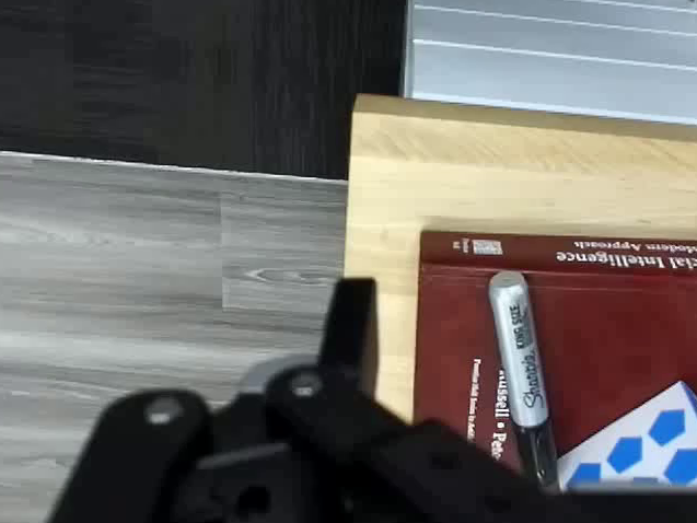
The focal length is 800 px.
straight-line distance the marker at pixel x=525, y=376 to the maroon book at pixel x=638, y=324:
3 inches
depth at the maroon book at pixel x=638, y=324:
17 inches
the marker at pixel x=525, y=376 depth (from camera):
17 inches
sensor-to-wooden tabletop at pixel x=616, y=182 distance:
17 inches
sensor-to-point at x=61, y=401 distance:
65 inches
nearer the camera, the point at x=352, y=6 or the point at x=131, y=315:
The point at x=352, y=6
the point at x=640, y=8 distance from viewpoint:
32 inches
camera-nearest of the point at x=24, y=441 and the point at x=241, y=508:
The point at x=241, y=508
